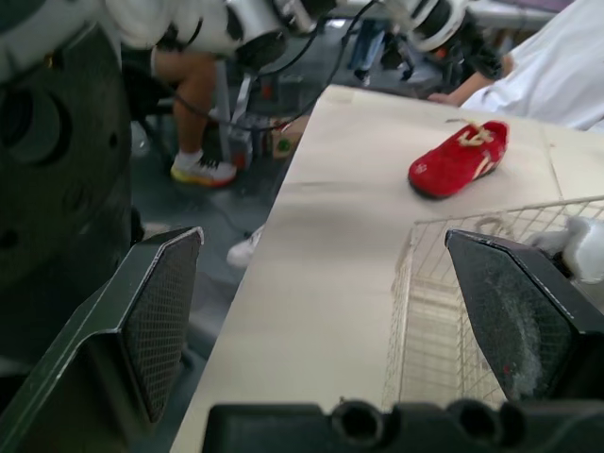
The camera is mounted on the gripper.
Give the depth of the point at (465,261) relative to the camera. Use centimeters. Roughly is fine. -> 9
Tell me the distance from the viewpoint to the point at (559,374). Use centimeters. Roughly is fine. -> 6
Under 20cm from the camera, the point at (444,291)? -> No
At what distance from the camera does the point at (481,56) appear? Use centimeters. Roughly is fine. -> 43
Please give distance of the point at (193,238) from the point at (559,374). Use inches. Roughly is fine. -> 3
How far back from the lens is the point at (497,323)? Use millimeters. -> 77
